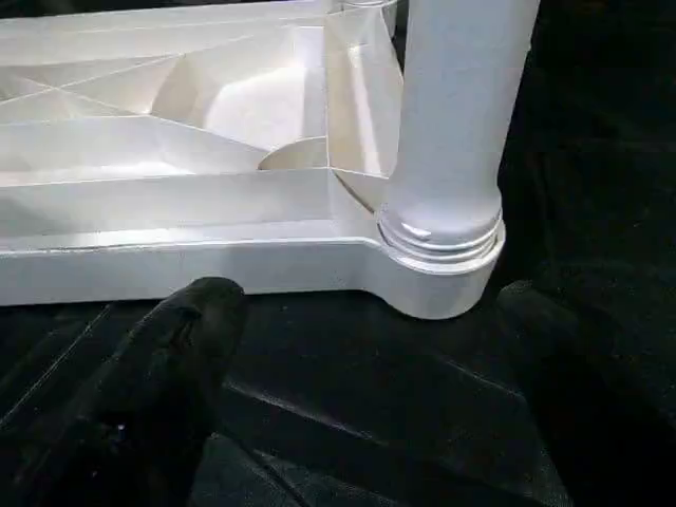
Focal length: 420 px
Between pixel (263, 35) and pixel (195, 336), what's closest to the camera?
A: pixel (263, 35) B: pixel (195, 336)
B: pixel (195, 336)
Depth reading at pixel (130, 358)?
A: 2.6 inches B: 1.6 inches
A: 2.6 inches
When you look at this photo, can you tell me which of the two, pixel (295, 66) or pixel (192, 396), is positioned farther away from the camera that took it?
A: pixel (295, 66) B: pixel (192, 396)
A: pixel (295, 66)
